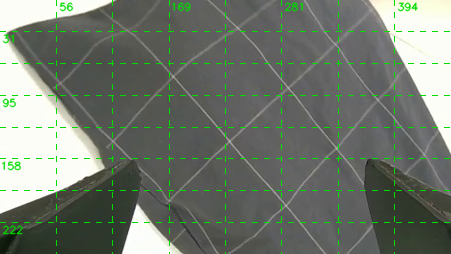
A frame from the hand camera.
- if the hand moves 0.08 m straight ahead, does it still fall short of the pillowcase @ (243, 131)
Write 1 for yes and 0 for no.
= 1
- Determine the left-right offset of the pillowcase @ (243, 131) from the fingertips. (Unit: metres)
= left 0.016
